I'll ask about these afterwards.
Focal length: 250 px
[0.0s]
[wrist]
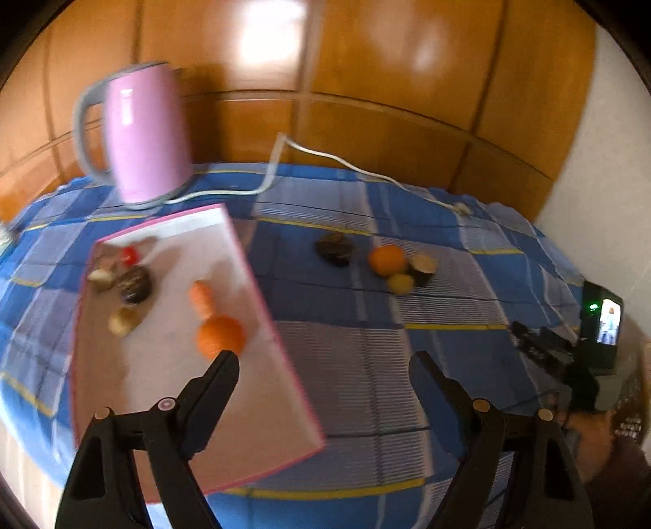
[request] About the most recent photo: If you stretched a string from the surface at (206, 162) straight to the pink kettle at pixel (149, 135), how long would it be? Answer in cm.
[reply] approximately 21.7 centimeters
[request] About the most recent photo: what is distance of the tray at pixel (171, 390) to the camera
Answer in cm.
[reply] approximately 15.7 centimeters
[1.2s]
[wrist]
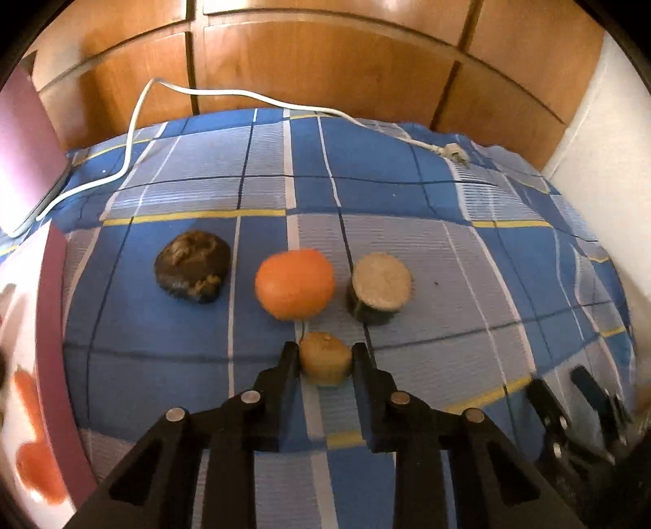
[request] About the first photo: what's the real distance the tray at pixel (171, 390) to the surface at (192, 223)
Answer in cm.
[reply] approximately 20.9 centimeters
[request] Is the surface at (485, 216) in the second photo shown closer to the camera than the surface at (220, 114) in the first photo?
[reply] yep
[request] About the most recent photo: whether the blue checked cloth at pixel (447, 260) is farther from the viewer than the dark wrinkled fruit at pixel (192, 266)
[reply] yep
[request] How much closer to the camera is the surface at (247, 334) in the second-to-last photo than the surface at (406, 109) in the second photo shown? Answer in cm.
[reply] 10.5 centimeters
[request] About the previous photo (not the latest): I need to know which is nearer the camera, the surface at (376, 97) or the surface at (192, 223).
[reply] the surface at (192, 223)
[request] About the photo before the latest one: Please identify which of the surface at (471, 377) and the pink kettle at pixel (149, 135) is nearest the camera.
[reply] the surface at (471, 377)
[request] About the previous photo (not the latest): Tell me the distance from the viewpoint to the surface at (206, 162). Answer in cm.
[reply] approximately 45.9 centimeters
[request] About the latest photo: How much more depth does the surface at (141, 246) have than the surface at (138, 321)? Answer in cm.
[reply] approximately 2.6 centimeters
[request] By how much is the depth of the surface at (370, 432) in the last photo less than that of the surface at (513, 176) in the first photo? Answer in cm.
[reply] 41.2 centimeters
